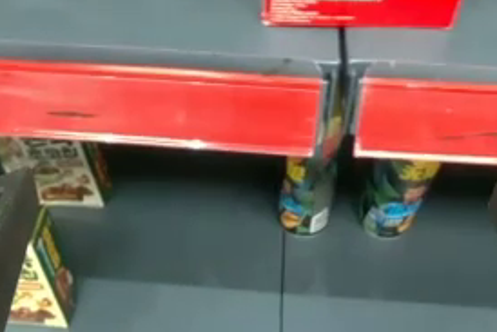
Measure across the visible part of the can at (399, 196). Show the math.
Physical size ~ 6.7 cm
Edges: (367, 180), (419, 206)
Size in pixels = sqrt((419 - 367)**2 + (206 - 180)**2) = 58 px
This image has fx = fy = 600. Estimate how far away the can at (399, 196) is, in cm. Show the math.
Distance from the camera = focal length * physical size / size in pixels = 600 * 6.7 / 58 = 69.3 cm
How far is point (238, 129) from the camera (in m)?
0.31
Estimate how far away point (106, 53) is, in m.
0.30
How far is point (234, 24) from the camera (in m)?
0.32
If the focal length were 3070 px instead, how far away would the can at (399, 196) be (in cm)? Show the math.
Distance from the camera = focal length * physical size / size in pixels = 3070 * 6.7 / 58 = 354.6 cm
